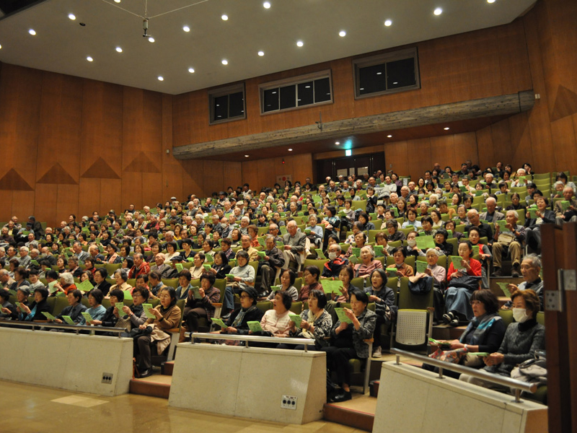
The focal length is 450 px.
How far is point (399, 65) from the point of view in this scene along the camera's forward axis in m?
10.5

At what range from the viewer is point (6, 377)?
4.47 meters

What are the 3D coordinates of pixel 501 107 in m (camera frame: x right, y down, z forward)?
(4.46, -2.27, 9.36)

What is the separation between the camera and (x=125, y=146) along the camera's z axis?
12.6 m

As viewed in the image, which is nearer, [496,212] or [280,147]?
[496,212]

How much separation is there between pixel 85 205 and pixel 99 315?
838cm

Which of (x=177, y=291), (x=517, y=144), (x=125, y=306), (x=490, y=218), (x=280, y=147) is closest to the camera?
(x=125, y=306)

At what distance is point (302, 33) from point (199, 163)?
5.39 m

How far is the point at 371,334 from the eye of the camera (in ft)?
10.2

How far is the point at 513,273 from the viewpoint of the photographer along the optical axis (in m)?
4.37

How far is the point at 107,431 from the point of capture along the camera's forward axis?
2.81 m

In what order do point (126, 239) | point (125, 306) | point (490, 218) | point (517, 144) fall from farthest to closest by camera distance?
point (517, 144)
point (126, 239)
point (490, 218)
point (125, 306)

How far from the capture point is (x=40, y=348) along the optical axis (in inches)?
168

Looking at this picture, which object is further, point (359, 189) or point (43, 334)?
point (359, 189)

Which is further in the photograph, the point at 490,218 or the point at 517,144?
the point at 517,144

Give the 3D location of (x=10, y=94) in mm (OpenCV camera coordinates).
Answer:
(-6735, -2964, 11164)

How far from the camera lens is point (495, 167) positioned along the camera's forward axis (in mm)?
10280

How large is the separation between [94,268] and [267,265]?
2.86m

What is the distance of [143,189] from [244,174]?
3.00 m

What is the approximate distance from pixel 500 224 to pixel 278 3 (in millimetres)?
6217

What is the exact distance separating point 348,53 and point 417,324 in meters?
8.71

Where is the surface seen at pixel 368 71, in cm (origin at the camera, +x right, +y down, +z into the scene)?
(193, -349, 1082)

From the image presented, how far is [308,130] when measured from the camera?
36.8ft
